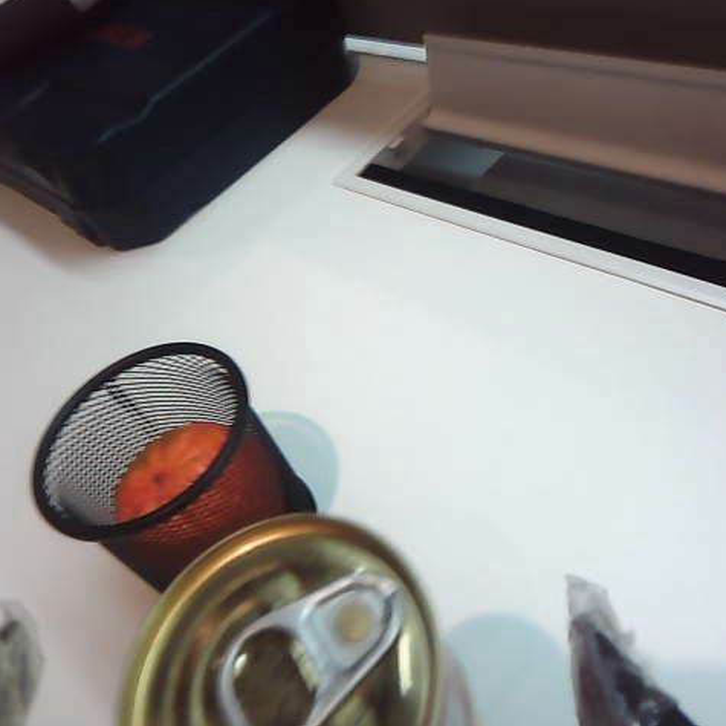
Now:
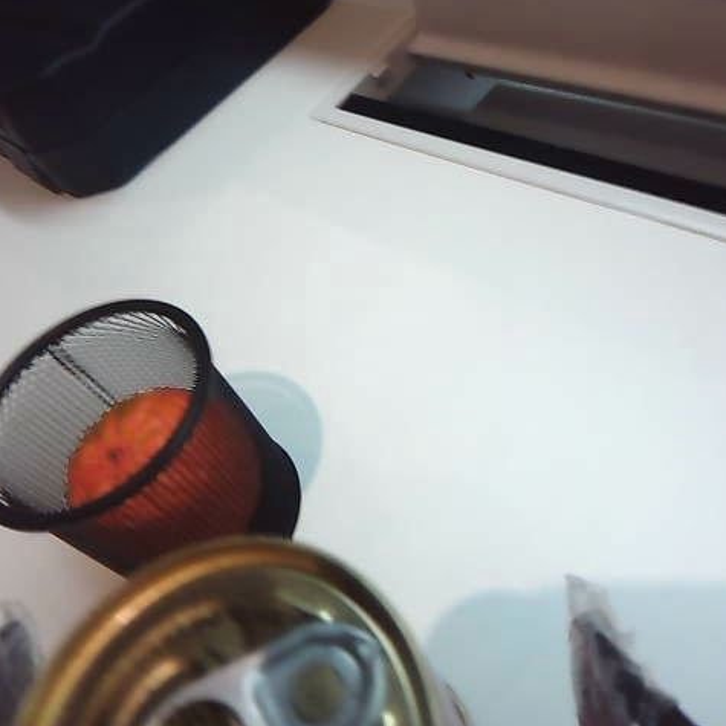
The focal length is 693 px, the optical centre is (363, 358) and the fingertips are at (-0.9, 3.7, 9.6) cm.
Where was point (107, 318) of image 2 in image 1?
[157, 359]
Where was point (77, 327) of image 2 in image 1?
[130, 366]
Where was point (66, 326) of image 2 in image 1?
[121, 365]
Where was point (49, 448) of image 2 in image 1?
[99, 472]
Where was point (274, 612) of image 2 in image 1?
[323, 569]
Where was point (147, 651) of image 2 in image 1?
[230, 595]
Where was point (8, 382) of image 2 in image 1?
[69, 413]
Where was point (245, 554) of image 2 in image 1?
[301, 526]
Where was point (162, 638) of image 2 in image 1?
[241, 580]
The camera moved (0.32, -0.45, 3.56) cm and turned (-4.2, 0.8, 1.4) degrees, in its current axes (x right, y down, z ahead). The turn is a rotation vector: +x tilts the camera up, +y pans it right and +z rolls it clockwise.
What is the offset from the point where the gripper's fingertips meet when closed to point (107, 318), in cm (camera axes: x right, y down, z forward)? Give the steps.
Same point in image 1: (157, 359)
Lens distortion: small
Corrected for the turn = (157, 359) rotated by (4.2, -0.8, -1.4) degrees = (145, 313)
Shift in x = 145 - 107 = 38 px
Pixels from centre = 145 - 363 = -218 px
Depth = (focal length × move right - pixels from centre × move ahead) / shift = (693 × 0.32 - (-218) × 3.56) / 38 = (221.76 - (-776.08)) / 38 = 997.84 / 38 = 26.3 cm
Right of the camera = (x - centre x) × depth / focal length = (107 - 363) × 26.3 / 693 = -9.7 cm
Down from the camera = (y - centre y) × depth / focal length = (318 - 358) × 26.3 / 693 = -1.5 cm
From the fingertips = (right, down, depth) - fingertips = (-9.7, -1.5, 26.3) - (-0.9, 3.7, 9.6) = (-8.8, -5.2, 16.7) cm
Between the fingers? no
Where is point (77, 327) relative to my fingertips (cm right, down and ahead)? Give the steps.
Same point in image 1: (130, 366)
Lens distortion: small
Corrected for the turn = (130, 366) rotated by (4.2, -0.8, -1.4) degrees = (118, 321)
Shift in x = 118 - 77 = 41 px
Pixels from centre = 118 - 363 = -245 px
Depth = (focal length × move right - pixels from centre × move ahead) / shift = (693 × 0.32 - (-245) × 3.56) / 41 = (221.76 - (-872.2)) / 41 = 1093.96 / 41 = 26.7 cm
Right of the camera = (x - centre x) × depth / focal length = (77 - 363) × 26.7 / 693 = -11.0 cm
Down from the camera = (y - centre y) × depth / focal length = (327 - 358) × 26.7 / 693 = -1.2 cm
From the fingertips = (right, down, depth) - fingertips = (-11.0, -1.2, 26.7) - (-0.9, 3.7, 9.6) = (-10.1, -4.9, 17.1) cm
Between the fingers? no
